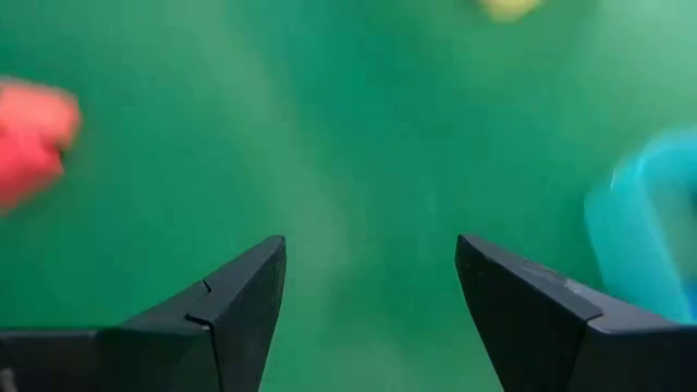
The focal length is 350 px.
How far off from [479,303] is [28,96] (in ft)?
1.21

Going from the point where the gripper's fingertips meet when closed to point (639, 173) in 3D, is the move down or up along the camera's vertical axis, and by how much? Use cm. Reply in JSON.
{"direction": "up", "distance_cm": 2.7}

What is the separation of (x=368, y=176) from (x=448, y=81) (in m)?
0.09

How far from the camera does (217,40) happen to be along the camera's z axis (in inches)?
10.88

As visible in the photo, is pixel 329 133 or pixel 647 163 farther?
pixel 329 133

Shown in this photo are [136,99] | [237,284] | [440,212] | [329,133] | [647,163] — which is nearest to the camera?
[237,284]

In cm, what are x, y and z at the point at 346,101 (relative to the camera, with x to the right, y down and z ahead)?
(0.0, -6.5, 24.8)

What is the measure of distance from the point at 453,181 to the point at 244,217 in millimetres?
141

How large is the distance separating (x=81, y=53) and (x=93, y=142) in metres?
0.08

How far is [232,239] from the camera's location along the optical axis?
241mm

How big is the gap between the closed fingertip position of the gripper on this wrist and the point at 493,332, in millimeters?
38

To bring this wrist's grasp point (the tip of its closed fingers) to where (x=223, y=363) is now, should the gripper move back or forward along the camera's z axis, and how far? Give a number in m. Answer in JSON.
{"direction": "back", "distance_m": 0.045}

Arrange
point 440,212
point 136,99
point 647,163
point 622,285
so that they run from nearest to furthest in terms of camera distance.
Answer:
point 647,163, point 622,285, point 440,212, point 136,99

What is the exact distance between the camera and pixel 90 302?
249mm

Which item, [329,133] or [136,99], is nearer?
[329,133]

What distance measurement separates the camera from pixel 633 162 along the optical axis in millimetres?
153

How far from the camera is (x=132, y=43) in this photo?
29.0cm

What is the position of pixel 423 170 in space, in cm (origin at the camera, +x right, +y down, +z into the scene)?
(4.9, -1.5, 22.9)

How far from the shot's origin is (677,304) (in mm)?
140

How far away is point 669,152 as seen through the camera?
15.1 centimetres

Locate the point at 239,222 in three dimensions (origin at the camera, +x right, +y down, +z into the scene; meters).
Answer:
(-0.074, 0.019, 0.242)

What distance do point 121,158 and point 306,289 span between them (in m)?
0.18

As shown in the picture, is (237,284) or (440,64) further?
(440,64)

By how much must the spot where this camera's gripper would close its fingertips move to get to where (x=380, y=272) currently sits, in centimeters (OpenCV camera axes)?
(1.0, 3.0, 11.1)

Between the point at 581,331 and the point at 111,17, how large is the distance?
382mm

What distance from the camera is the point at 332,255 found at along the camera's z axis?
8.94 inches

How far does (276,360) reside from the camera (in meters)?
0.22
